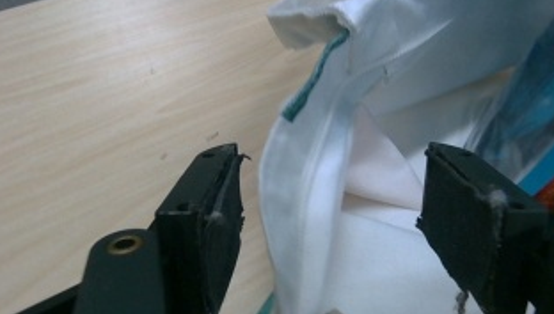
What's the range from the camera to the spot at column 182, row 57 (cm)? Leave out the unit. 29.9
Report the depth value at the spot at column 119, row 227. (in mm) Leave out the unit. 226
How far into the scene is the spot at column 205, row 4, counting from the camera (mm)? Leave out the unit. 333
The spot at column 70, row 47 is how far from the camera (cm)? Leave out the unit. 30.7
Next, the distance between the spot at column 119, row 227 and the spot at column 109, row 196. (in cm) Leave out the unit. 2.3
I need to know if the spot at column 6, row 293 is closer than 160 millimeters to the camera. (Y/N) N
